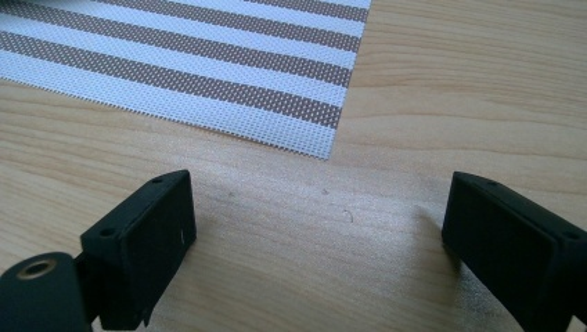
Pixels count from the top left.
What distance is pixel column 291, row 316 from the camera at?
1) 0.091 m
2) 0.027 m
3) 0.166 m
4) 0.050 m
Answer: 1
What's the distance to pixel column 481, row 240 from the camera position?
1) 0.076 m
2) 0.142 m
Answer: 1
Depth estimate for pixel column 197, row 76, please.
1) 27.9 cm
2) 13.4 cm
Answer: 2
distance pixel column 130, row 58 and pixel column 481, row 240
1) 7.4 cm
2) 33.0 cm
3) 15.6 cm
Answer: 3
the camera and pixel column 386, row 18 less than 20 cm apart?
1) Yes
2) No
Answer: 1
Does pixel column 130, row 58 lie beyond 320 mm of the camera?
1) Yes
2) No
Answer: 2
